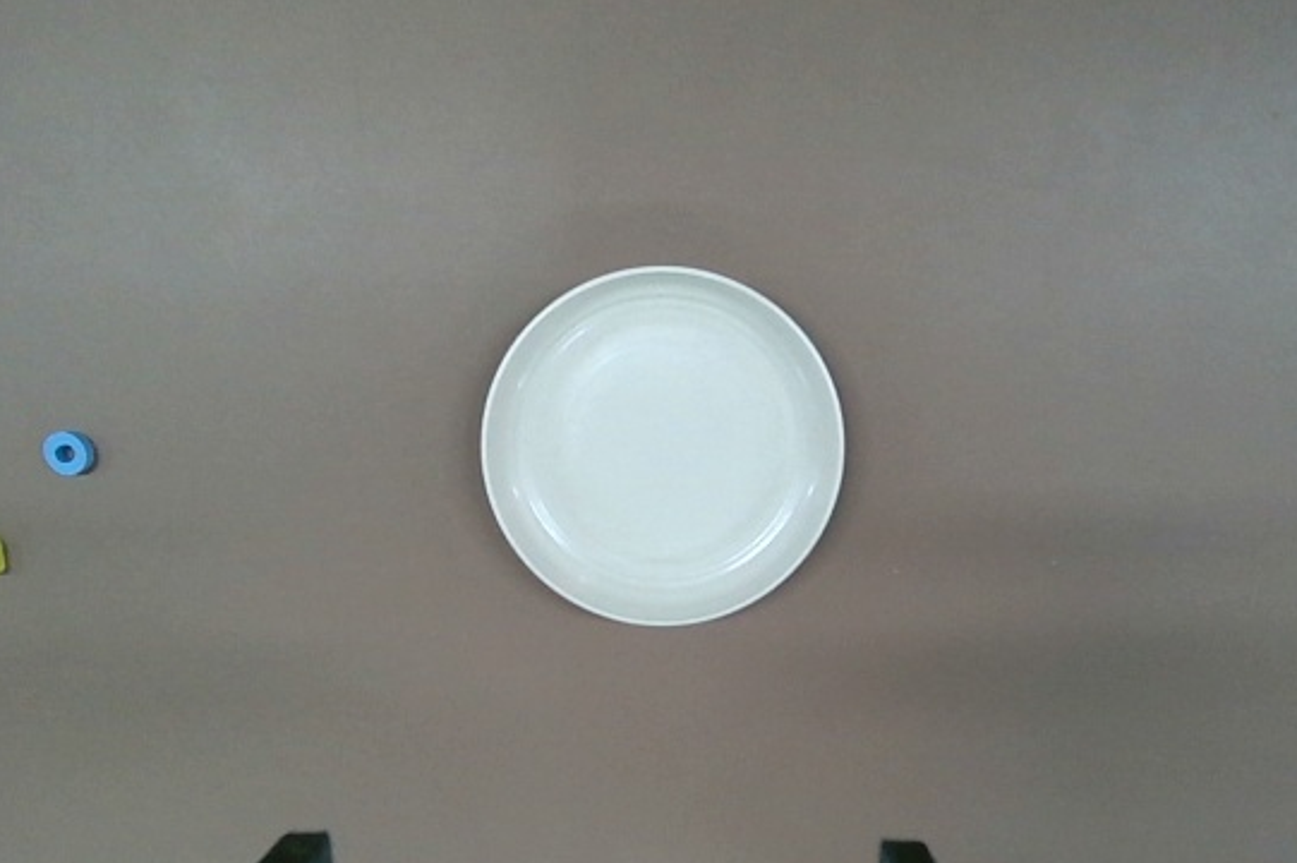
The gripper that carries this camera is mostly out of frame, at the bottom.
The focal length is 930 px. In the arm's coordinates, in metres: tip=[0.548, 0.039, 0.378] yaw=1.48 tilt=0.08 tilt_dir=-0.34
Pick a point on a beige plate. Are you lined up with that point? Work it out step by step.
Beige plate: pixel (662, 447)
Spot straight below the gripper: (661, 500)
Error right in the picture ≈ 0.001 m
Error up in the picture ≈ 0.031 m
Picture right, in the arm's axes = (cos(yaw), sin(yaw)) = (cos(1.48), sin(1.48)) = (0.091, 0.996)
Picture up, in the arm's axes = (-sin(yaw), cos(yaw)) = (-0.996, 0.091)
Move = error right × picture right + error up × picture up = 0.001 × (0.091, 0.996) + 0.031 × (-0.996, 0.091) = (-0.031, 0.004) m
Goal = tip + move = (0.548, 0.039) + (-0.031, 0.004) = (0.517, 0.043) m
Length of the move = √((-0.031)² + 0.004²) = 0.031 m
Lined up (within 0.02 m)? 0.031 ≥ 0.02, so no
